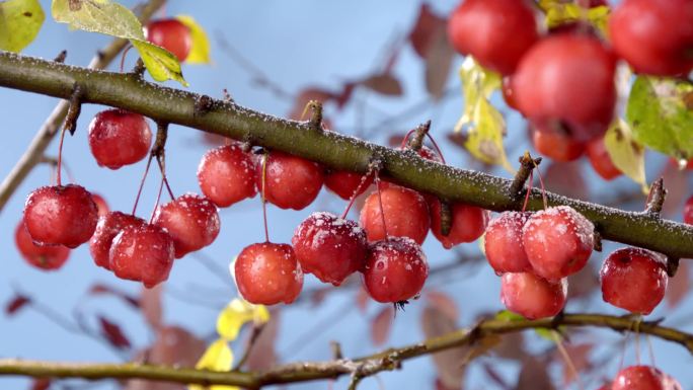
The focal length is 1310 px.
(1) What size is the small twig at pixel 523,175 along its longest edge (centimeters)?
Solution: 1.2cm.
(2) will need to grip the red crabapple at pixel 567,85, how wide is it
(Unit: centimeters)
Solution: 2.3cm.
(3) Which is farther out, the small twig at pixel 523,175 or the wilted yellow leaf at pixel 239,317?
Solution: The wilted yellow leaf.
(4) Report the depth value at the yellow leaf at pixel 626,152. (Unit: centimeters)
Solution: 39.0cm.
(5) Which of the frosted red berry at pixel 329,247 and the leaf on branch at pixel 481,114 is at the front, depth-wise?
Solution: The frosted red berry.
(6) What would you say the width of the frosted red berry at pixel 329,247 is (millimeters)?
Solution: 20mm.
